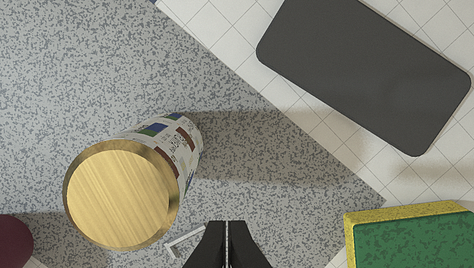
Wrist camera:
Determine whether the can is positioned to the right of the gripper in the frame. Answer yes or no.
No.
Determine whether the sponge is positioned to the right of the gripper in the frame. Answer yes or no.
Yes.
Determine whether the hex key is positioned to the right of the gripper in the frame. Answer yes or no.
No.
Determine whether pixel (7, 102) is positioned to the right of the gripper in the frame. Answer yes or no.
No.
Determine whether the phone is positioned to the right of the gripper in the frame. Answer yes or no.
Yes.
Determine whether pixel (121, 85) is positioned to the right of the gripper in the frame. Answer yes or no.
No.
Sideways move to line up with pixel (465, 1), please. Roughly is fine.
About 18 cm right.
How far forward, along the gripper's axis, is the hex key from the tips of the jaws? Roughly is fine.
Approx. 13 cm.
